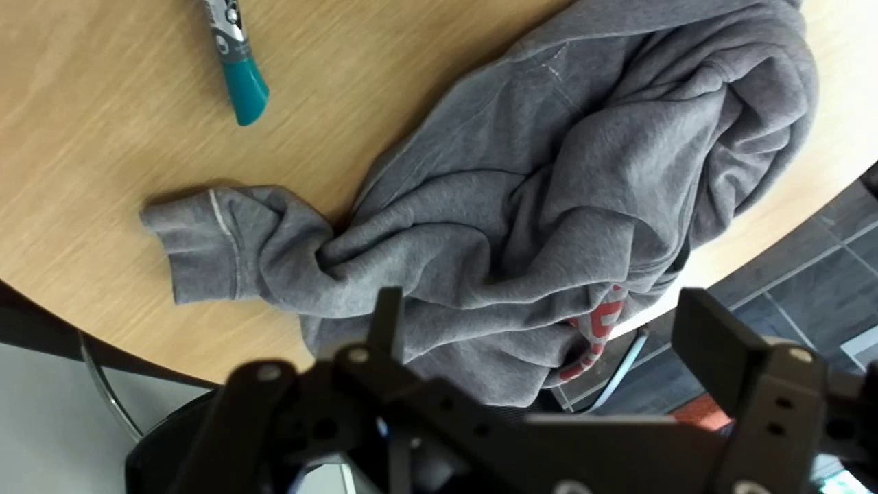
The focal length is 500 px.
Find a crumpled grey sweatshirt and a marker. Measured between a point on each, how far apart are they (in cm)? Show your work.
Crumpled grey sweatshirt: at (494, 206), depth ≈ 38.5 cm
Marker: at (236, 64), depth ≈ 25.8 cm
Difference in the image plane ≈ 15.8 cm
Depth difference = 38.5 - 25.8 = 12.7 cm
Total distance = sqrt(difference in the image plane^2 + depth difference^2) = sqrt(15.8^2 + 12.7^2) = 20.3 cm
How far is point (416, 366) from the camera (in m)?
0.450
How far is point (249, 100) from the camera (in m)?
0.272
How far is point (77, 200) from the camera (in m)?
0.295
